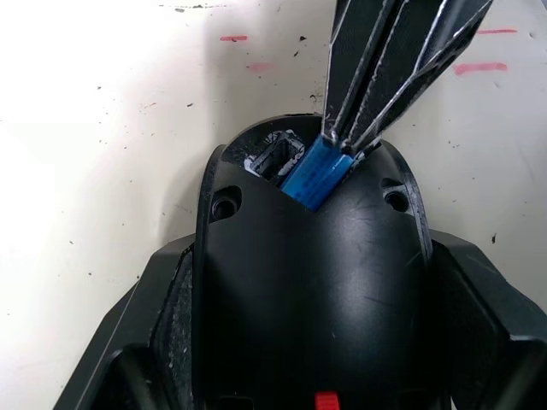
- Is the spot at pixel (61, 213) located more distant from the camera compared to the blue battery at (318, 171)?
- yes
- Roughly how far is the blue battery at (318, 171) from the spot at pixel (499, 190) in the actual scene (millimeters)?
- approximately 73 millimeters
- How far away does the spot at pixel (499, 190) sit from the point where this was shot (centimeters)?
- approximately 11.0 centimeters
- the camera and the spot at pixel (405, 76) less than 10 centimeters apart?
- yes
